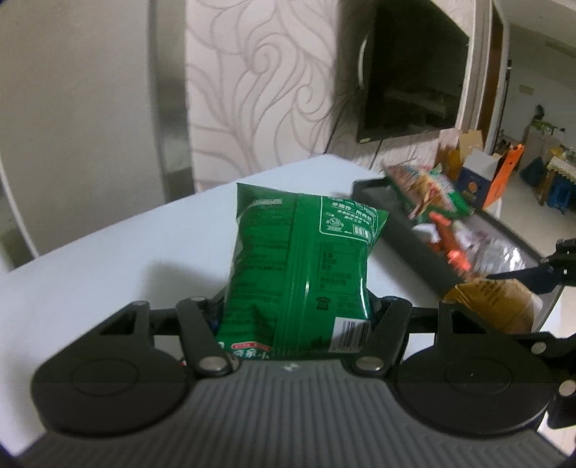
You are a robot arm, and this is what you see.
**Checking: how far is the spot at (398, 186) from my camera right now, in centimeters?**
About 33.4 cm

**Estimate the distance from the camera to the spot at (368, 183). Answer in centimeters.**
About 36.7 cm

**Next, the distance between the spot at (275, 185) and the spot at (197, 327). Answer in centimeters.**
About 36.2 cm

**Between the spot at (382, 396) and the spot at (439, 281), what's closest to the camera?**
The spot at (382, 396)

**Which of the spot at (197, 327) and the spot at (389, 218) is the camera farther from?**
The spot at (389, 218)

